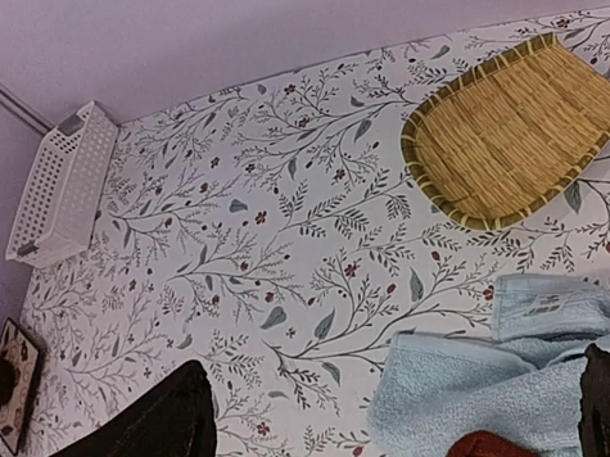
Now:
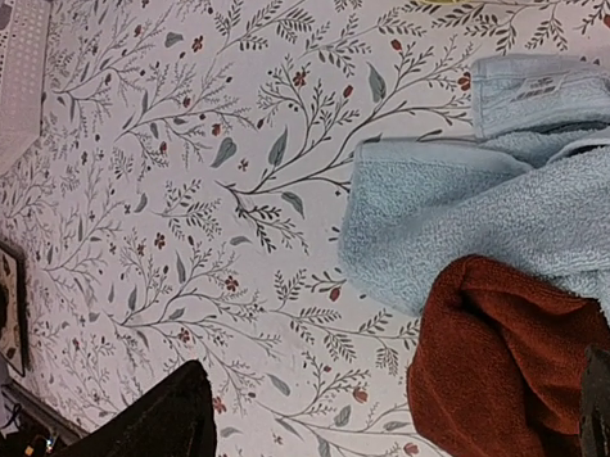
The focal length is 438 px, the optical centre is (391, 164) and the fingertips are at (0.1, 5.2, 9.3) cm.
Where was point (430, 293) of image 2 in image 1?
out of view
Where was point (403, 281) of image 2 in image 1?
[423, 447]
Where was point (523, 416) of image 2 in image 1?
out of view
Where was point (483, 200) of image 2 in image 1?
[494, 391]
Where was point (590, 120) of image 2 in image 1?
[584, 331]
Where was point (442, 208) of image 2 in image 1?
[460, 393]
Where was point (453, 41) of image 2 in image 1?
[483, 258]
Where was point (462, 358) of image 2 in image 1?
out of view
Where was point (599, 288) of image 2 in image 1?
out of view
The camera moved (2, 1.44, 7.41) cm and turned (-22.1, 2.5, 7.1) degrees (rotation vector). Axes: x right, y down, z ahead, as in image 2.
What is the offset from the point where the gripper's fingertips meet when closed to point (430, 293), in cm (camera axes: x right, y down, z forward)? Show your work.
Match in image 1: out of view, so can't triangulate
Depth by eye ≈ 19.8 cm
Right of the camera ≈ 1.9 cm
Down from the camera ≈ 6.0 cm
Offset = (right, down, depth) - fingertips = (1.9, 6.0, 19.8) - (0.1, 5.2, 9.3) = (1.8, 0.8, 10.5) cm
Would closing now pinch that exact spot? no
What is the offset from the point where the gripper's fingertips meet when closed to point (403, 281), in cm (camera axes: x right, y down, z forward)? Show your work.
Match in image 1: (423, 447)
Lens distortion: too large to triangulate
Depth by eye ≈ 23.9 cm
Right of the camera ≈ 0.7 cm
Down from the camera ≈ 6.6 cm
Offset = (right, down, depth) - fingertips = (0.7, 6.6, 23.9) - (0.1, 5.2, 9.3) = (0.6, 1.4, 14.6) cm
Would closing now pinch that exact spot? no
